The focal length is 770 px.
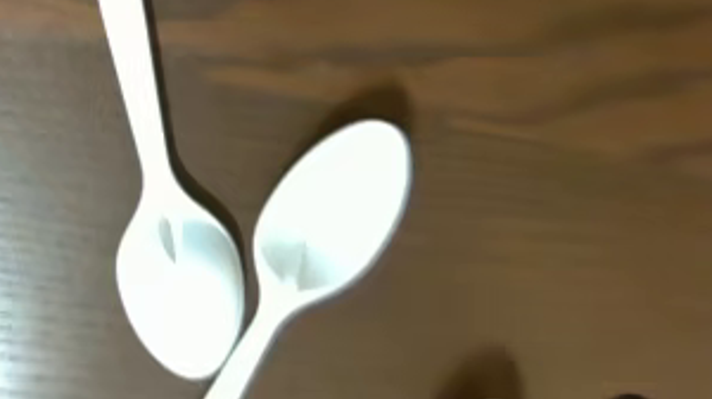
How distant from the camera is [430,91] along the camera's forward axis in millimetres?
237

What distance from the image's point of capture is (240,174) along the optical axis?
0.229 meters

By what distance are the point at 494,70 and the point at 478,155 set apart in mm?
27

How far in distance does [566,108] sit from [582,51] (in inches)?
0.70

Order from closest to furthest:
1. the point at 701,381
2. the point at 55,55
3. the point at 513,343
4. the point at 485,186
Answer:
the point at 55,55, the point at 485,186, the point at 513,343, the point at 701,381

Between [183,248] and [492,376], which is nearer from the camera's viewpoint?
[183,248]

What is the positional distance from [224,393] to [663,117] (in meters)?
0.165

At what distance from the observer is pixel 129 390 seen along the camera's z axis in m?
0.241

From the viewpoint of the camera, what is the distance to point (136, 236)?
0.741 ft

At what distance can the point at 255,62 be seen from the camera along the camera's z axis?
22.0cm

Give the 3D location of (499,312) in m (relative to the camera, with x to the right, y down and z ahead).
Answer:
(0.046, 0.037, 0.267)

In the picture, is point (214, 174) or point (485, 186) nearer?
point (214, 174)

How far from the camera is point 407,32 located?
230 mm

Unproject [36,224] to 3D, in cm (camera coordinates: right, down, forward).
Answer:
(-9.4, 0.8, 21.7)

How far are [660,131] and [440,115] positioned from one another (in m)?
0.074

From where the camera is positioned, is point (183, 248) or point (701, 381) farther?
point (701, 381)

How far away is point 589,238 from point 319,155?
10.1 cm

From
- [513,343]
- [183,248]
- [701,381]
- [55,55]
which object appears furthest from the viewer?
[701,381]

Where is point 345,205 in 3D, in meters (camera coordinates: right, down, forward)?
(-0.004, 0.002, 0.226)

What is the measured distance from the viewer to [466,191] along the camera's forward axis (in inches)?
9.85

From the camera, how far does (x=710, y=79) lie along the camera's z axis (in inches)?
10.25

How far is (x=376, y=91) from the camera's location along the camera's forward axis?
23.3cm

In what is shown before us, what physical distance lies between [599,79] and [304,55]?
0.093 m
